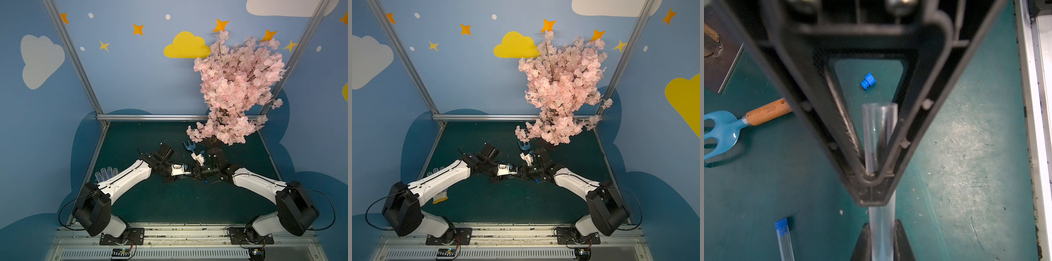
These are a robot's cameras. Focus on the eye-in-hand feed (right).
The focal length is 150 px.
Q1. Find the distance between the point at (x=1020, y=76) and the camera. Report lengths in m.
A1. 0.210 m.

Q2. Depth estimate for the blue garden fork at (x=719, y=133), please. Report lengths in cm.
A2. Estimated at 22.8 cm.

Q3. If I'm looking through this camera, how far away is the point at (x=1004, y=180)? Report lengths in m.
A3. It's roughly 0.188 m from the lens.

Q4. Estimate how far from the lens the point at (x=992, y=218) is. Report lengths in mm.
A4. Roughly 182 mm.

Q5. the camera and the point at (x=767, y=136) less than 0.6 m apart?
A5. Yes

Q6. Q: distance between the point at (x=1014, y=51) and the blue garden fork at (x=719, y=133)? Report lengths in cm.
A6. Somewhere around 45.6 cm.

